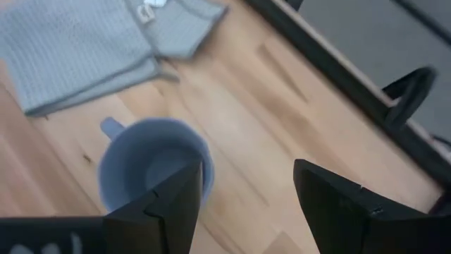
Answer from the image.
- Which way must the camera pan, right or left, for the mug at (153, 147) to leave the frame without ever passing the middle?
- Right
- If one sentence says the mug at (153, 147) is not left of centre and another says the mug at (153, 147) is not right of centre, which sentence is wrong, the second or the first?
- The first
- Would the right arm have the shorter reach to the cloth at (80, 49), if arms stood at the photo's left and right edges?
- No
